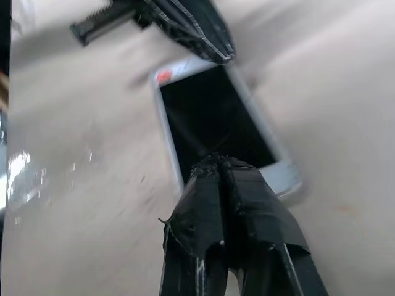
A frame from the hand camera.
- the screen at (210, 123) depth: 14.5 centimeters
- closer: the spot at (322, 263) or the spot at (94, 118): the spot at (322, 263)
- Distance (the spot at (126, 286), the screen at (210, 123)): 9.4 centimeters
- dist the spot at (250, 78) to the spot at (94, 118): 11.2 centimeters
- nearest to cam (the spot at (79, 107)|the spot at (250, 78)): the spot at (250, 78)
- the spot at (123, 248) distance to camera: 11.9 centimeters
